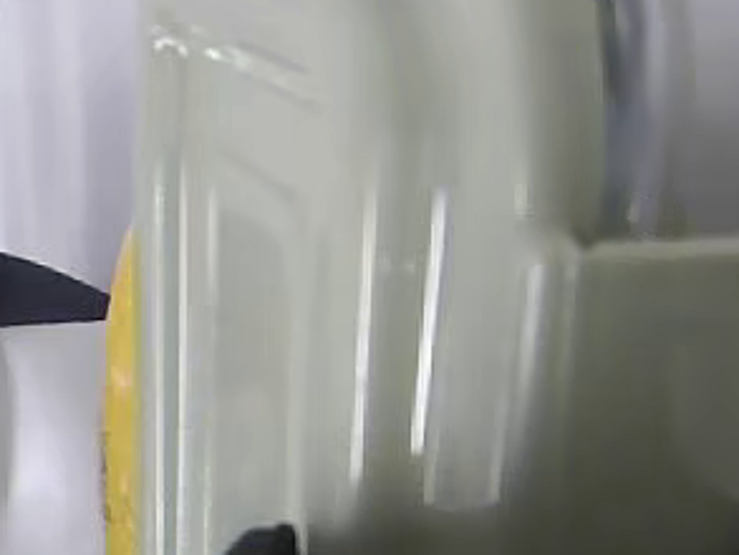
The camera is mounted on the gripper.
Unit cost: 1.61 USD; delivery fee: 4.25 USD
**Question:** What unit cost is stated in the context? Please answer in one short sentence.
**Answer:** The stated unit cost is 1.61 USD.

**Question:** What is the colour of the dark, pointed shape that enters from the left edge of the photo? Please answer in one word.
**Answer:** Black

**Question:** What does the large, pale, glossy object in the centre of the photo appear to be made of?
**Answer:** It appears to be made of smooth, shiny plastic.

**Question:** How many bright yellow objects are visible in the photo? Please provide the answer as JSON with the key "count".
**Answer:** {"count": 1}

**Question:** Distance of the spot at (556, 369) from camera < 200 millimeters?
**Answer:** Yes

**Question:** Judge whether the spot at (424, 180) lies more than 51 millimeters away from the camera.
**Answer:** Yes

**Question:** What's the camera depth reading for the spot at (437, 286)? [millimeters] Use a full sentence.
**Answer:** The depth of the spot at (437, 286) is 96 millimeters.

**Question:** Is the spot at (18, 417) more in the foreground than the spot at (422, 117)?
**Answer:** No

